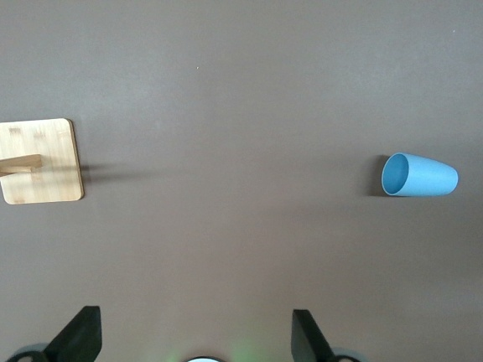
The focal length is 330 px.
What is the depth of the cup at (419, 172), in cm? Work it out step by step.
Physical size ≈ 7.2 cm
Endpoints: (419, 156), (419, 196)
Size in pixels = 196 − 156 = 40 px
Distance from the camera = focal length × physical size / size in pixels = 330 × 7.2 / 40 = 59.4 cm
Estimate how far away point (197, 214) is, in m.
0.662
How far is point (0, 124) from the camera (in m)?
0.619
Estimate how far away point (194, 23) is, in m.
0.577
